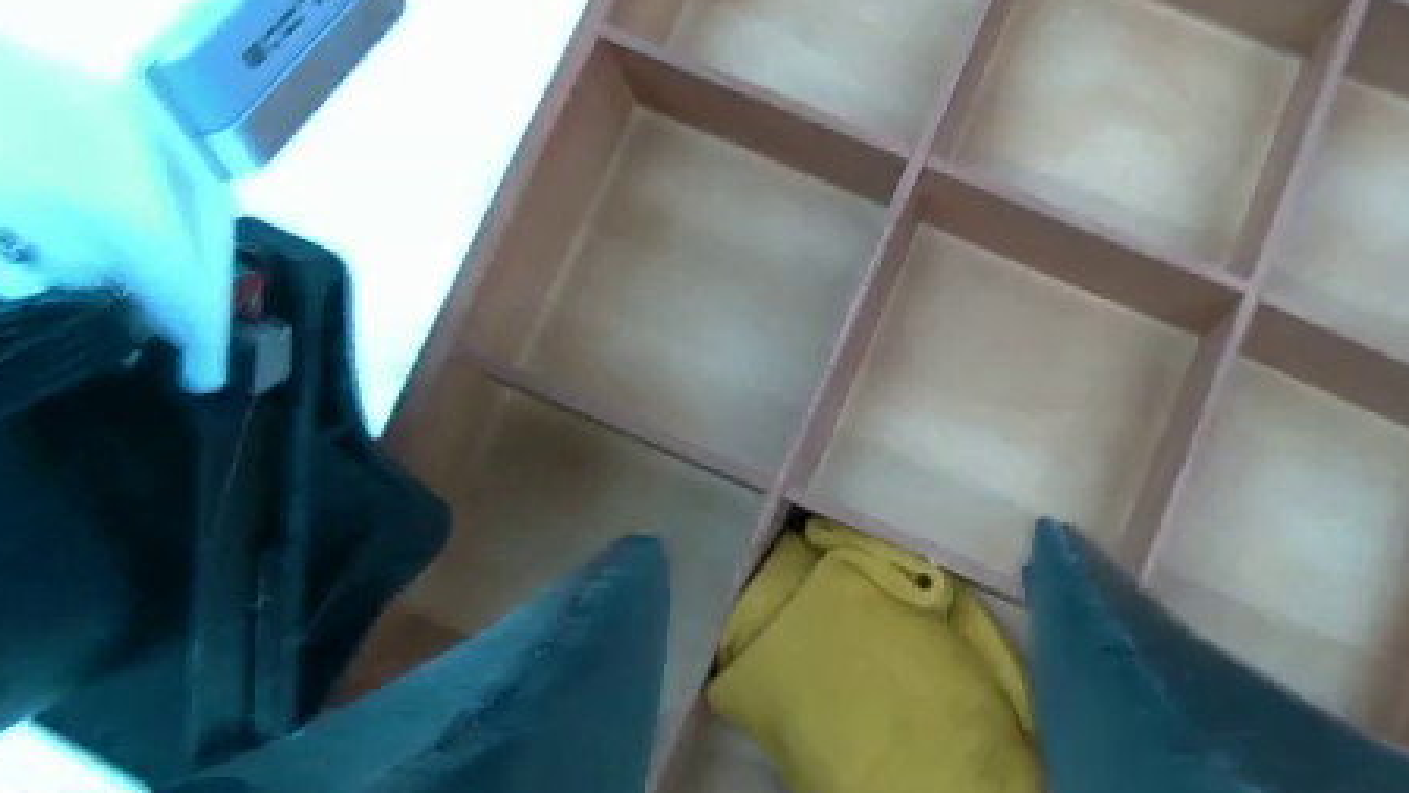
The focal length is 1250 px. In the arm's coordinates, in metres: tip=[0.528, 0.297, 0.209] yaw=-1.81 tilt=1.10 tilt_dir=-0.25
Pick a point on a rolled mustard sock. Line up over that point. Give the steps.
Rolled mustard sock: pixel (882, 715)
Spot straight below the gripper: (862, 615)
Offset right in the picture: about 0.004 m
Offset up in the picture: about -0.022 m
Picture right, in the arm's axes = (cos(yaw), sin(yaw)) = (cos(-1.81), sin(-1.81)) = (-0.237, -0.972)
Picture up, in the arm's axes = (-sin(yaw), cos(yaw)) = (0.972, -0.237)
Move = offset right * picture right + offset up * picture up = 0.004 * (-0.237, -0.972) + (-0.022) * (0.972, -0.237) = (-0.022, 0.001) m
Target = tip + move = (0.528, 0.297) + (-0.022, 0.001) = (0.506, 0.298) m
Distance to move = sqrt((-0.022)^2 + 0.001^2) = 0.022 m
Lined up before moving (within 0.02 m)? 0.022 >= 0.02, so no
